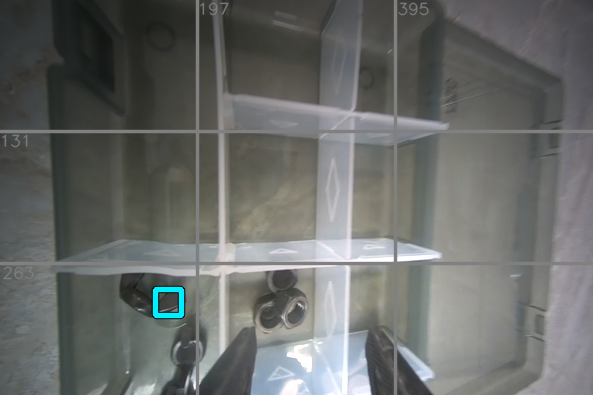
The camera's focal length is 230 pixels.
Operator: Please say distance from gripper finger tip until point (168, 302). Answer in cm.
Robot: Something like 9.7 cm.
